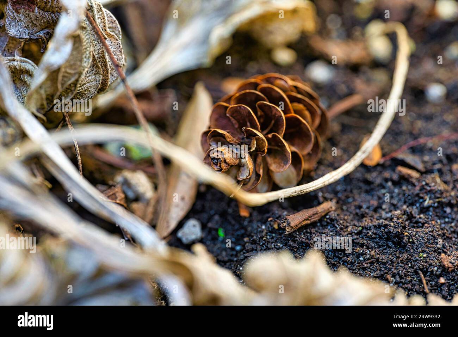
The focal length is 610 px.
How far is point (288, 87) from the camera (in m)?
0.136
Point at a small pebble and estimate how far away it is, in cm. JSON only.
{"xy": [320, 72], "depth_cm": 16.9}
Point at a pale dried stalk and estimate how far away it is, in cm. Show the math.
Position in the image: (136, 111)
Edges: (87, 11), (162, 203)
Apparent span = sqrt((162 - 87)^2 + (203 - 11)^2) = 206 px
Actual span ≈ 4.4 cm
Depth = focal length * actual span / apparent span = 610 * 4.4 / 206 = 13.0 cm
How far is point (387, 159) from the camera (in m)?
0.142
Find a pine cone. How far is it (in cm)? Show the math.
Position in the image: (266, 132)
Edges: (209, 164), (319, 101)
Apparent span = sqrt((319 - 209)^2 + (164 - 101)^2) = 127 px
Actual span ≈ 2.7 cm
Depth = focal length * actual span / apparent span = 610 * 2.7 / 127 = 13.0 cm
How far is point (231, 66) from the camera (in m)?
0.173
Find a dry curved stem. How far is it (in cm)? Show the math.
Position in the image: (74, 142)
Edges: (66, 111), (82, 175)
Apparent span = sqrt((82 - 66)^2 + (175 - 111)^2) = 66 px
Actual span ≈ 1.3 cm
Depth = focal length * actual span / apparent span = 610 * 1.3 / 66 = 12.0 cm
